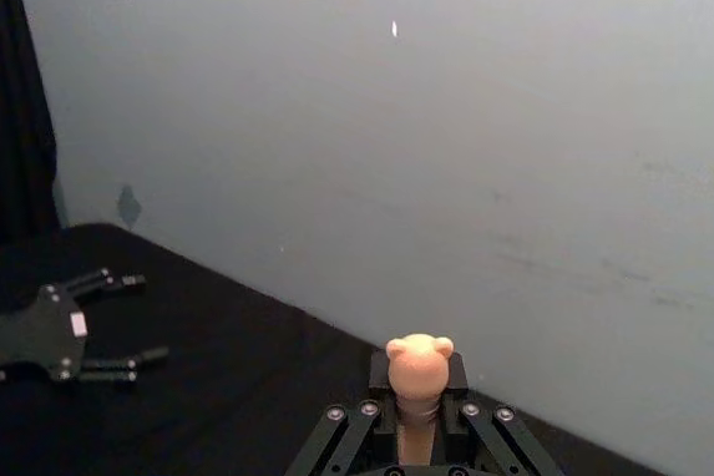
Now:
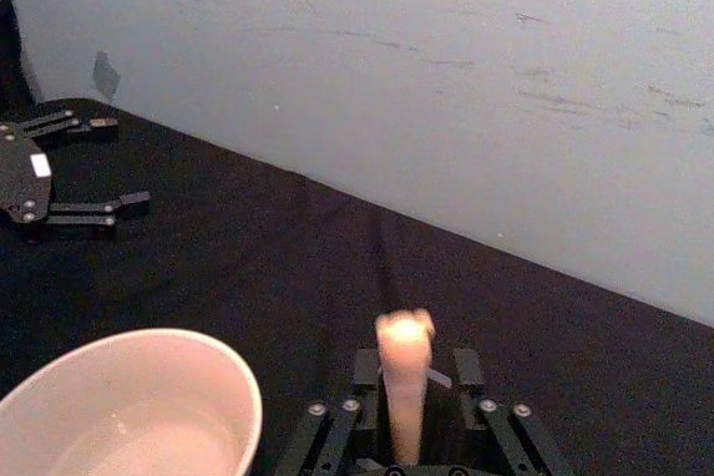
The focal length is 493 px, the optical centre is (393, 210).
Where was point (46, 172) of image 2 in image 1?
[83, 331]
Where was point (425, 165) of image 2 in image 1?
[413, 309]
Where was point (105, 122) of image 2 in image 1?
[135, 279]
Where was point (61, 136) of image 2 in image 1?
[97, 293]
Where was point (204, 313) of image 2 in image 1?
[202, 455]
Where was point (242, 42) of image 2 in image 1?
[255, 191]
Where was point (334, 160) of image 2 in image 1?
[331, 298]
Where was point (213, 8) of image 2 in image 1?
[232, 161]
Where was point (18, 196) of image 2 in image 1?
[57, 354]
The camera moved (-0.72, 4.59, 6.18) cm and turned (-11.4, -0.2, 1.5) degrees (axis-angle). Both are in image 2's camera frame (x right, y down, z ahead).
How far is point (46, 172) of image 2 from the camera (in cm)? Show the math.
Same point in image 1: (83, 331)
Lens distortion: small
Without the rotation = (83, 331) rotated by (11.4, 0.2, -1.5) degrees = (96, 238)
Shift in y = 238 - 172 = 66 px
Pixels from centre = 238 - 210 = 28 px
Depth = (focal length * move down - pixels from centre * move ahead) / shift = (493 * 4.59 - 28 * 6.18) / 66 = (2262.87 - 173.04) / 66 = 2089.83 / 66 = 31.7 cm
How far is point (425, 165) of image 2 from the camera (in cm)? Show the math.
Same point in image 1: (413, 309)
Lens distortion: small
Without the rotation = (413, 309) rotated by (11.4, 0.2, -1.5) degrees = (416, 209)
Shift in y = 209 - 165 = 44 px
Pixels from centre = 209 - 210 = -1 px
Depth = (focal length * move down - pixels from centre * move ahead) / shift = (493 * 4.59 - (-1) * 6.18) / 44 = (2262.87 - (-6.18)) / 44 = 2269.05 / 44 = 51.6 cm
